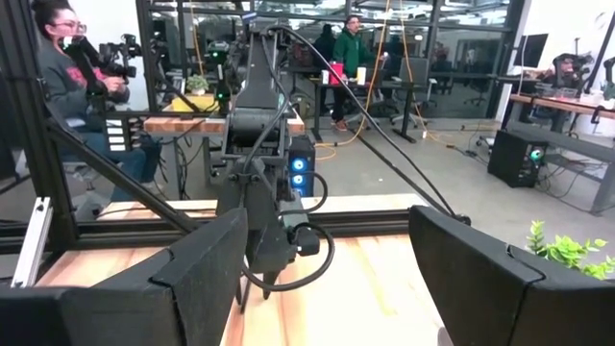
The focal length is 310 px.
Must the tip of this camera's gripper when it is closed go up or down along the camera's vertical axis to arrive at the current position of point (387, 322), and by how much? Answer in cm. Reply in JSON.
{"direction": "down", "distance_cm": 19.4}

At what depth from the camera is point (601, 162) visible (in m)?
2.723

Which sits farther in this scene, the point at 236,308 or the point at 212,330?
the point at 236,308

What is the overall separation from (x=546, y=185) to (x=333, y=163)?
2066mm

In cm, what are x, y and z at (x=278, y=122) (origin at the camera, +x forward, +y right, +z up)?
(40.2, -3.5, 6.2)

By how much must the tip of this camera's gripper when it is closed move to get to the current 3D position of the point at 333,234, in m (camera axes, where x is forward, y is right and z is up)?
(0.523, 0.046, -0.108)

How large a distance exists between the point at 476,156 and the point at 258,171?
4.132 meters

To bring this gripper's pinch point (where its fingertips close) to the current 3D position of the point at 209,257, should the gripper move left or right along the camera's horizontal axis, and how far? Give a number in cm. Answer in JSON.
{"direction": "left", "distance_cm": 3.3}

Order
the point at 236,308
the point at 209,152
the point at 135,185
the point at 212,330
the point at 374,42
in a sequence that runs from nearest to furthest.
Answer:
the point at 212,330 < the point at 236,308 < the point at 135,185 < the point at 209,152 < the point at 374,42

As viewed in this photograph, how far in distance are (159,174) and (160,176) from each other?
23mm

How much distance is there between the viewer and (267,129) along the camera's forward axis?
37.5cm

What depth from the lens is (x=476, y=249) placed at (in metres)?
0.072

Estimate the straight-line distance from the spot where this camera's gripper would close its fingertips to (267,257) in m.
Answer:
0.277

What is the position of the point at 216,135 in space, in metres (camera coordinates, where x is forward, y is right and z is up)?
(1.558, -0.443, 0.180)

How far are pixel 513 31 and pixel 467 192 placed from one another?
3.476m

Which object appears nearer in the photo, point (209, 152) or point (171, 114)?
point (171, 114)

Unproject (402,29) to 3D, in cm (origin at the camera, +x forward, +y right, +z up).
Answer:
(441.9, 136.5, 201.3)

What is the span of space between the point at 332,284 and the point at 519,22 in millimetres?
5834

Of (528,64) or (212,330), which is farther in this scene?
(528,64)

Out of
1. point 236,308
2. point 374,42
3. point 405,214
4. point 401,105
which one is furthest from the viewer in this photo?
point 401,105

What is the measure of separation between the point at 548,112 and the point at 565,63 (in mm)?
500

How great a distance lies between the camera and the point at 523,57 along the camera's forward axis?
11.329ft

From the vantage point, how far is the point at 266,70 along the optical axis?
0.438 m

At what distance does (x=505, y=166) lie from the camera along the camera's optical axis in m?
3.104

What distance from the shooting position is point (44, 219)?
0.505 m

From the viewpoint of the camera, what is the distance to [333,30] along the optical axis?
3.851 meters

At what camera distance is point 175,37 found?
3.433m
